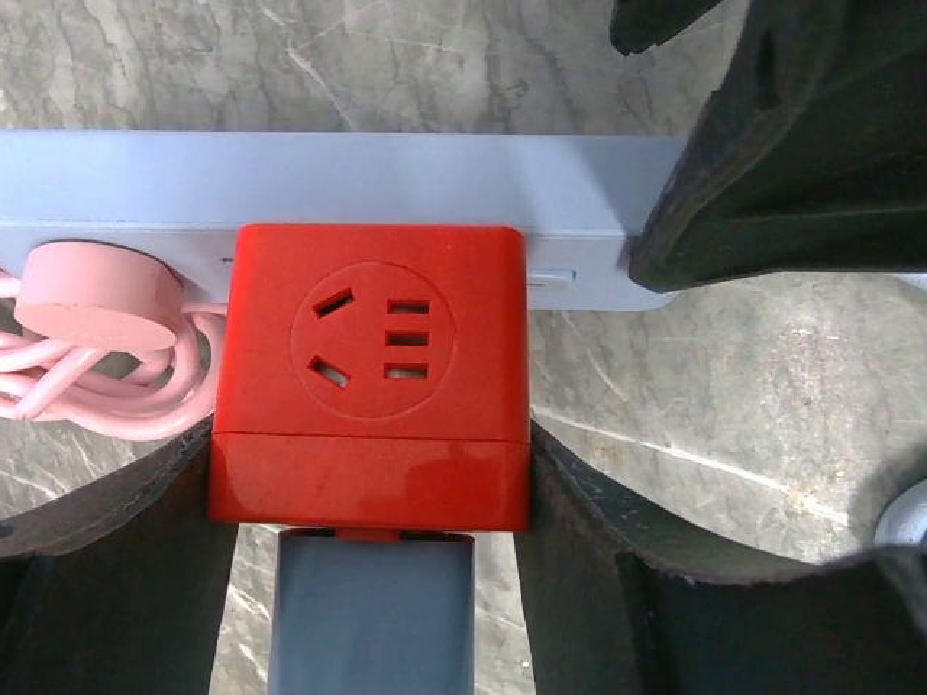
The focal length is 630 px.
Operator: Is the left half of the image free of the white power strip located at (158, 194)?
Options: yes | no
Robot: no
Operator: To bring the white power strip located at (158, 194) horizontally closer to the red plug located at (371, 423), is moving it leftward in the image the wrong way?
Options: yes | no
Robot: yes
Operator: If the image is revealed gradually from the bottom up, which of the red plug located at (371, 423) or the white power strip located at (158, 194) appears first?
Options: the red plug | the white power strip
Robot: the red plug
